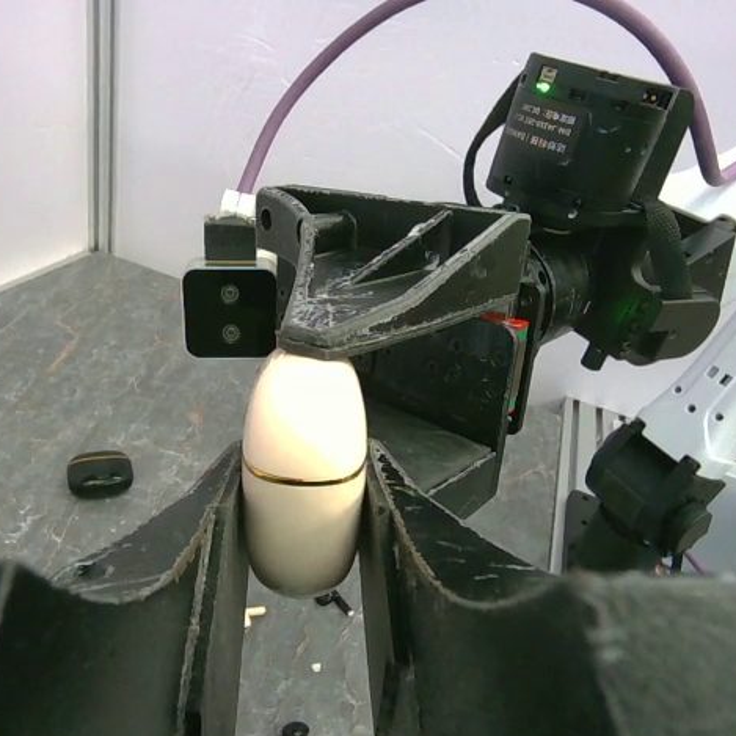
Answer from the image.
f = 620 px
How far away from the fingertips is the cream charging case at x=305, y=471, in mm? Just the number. 35
